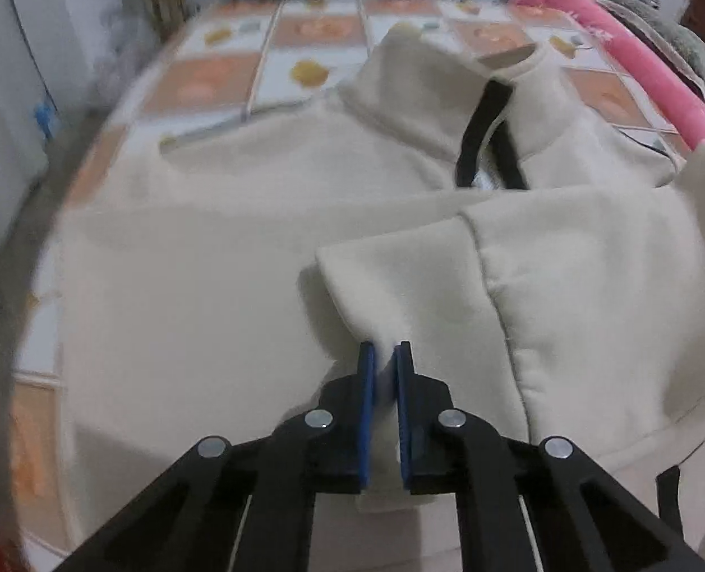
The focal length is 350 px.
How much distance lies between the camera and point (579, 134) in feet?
0.610

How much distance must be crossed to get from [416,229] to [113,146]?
232 mm

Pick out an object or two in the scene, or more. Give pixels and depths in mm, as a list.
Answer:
- bed (282, 75): 242 mm
- cream sweatshirt (203, 260): 138 mm
- folded-in sleeve (579, 260): 140 mm

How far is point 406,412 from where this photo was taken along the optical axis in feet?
0.281

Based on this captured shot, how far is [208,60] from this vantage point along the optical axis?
252 mm

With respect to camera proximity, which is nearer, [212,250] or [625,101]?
[212,250]

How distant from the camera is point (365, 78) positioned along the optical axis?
17.9cm

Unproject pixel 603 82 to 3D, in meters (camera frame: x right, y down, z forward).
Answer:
(0.277, -0.230, 0.260)

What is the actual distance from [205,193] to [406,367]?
14.9 cm

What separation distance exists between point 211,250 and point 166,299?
0.029 meters

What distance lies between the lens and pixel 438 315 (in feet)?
0.437

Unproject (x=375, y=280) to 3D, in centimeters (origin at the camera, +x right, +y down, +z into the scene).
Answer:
(0.9, -0.2, 13.8)

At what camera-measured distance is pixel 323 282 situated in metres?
0.139

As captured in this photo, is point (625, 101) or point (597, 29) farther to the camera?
point (597, 29)

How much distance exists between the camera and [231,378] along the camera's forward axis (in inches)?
4.60

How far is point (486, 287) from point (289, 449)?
0.101 metres

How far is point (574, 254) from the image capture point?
5.55 inches

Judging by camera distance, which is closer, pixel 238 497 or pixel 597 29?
pixel 238 497
